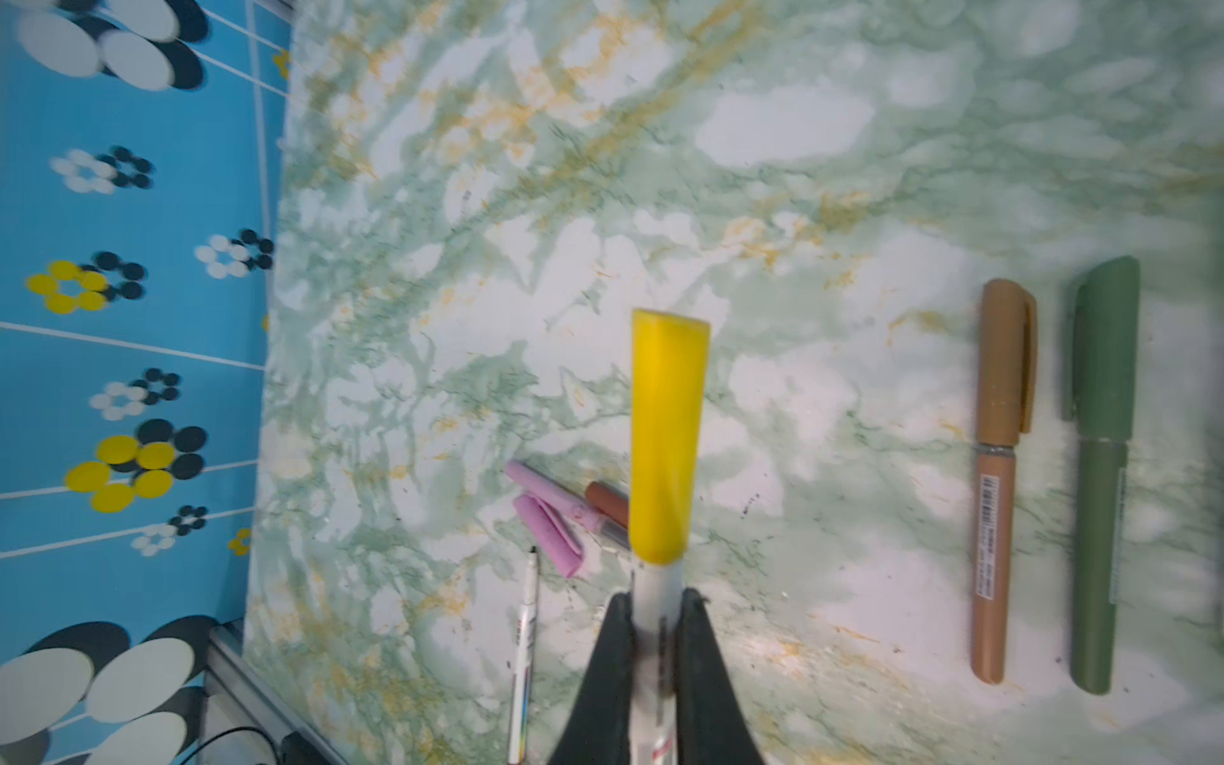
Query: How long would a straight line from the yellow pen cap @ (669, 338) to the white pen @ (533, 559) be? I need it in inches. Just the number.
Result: 9.8
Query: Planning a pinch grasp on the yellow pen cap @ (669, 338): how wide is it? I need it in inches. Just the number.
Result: 0.4
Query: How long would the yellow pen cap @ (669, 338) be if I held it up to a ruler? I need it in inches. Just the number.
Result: 1.6
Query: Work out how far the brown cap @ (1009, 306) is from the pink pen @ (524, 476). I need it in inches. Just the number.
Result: 10.0
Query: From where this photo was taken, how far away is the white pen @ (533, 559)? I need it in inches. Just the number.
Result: 10.6
